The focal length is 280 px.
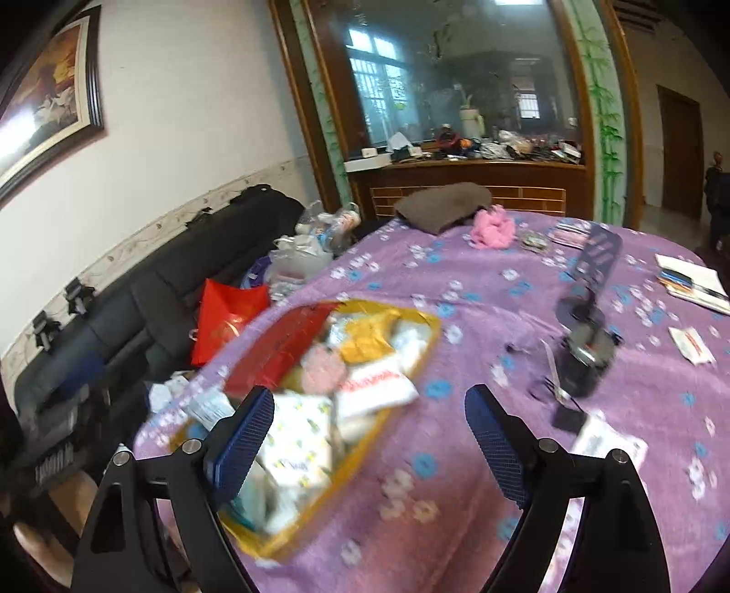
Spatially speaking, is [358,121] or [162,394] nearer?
[162,394]

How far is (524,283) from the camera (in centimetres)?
38.1

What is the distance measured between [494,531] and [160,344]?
3.856 feet

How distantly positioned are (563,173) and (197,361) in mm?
1566

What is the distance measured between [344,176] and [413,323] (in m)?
1.553

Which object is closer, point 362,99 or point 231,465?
point 231,465

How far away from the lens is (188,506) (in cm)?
4.4

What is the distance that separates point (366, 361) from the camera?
0.871 ft

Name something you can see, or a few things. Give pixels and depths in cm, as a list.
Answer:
- red pouch (278, 351): 27.5 cm
- yellow tray (429, 322): 30.6 cm
- brown cloth (443, 205): 58.5 cm
- red bag (226, 319): 79.8 cm
- black phone stand (589, 315): 29.4 cm
- pink plush toy (324, 370): 26.9 cm

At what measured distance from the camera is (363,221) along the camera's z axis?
1445 millimetres

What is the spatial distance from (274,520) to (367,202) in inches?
59.74

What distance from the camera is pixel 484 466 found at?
193 millimetres

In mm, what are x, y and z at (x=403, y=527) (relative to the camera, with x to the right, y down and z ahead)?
(26, 163, 166)

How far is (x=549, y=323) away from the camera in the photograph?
0.981ft

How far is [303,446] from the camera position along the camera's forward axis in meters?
0.188

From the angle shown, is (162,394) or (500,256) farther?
(162,394)

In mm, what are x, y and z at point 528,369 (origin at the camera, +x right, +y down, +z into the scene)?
(168, 60, 258)

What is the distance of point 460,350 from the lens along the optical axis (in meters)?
0.307
